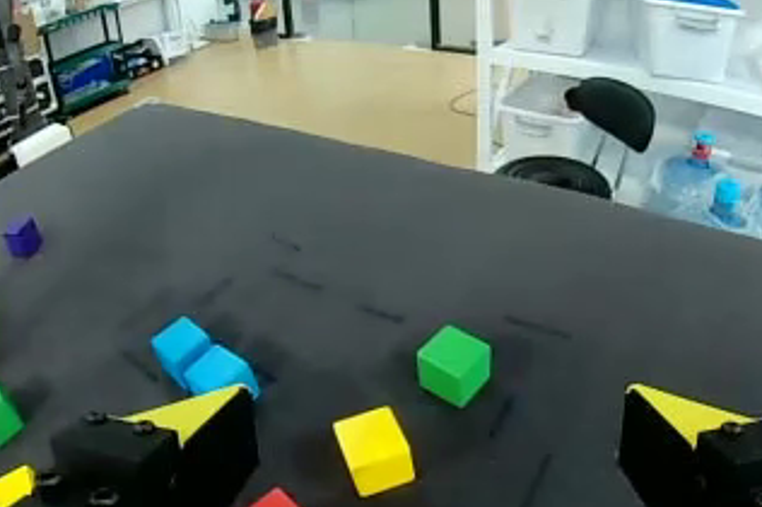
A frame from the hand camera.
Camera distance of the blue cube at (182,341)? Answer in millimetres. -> 275 mm
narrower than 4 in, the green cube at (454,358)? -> yes
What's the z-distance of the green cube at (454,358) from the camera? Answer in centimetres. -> 27 cm
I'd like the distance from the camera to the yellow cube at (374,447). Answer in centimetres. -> 22 cm
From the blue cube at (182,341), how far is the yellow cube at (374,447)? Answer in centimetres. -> 14 cm
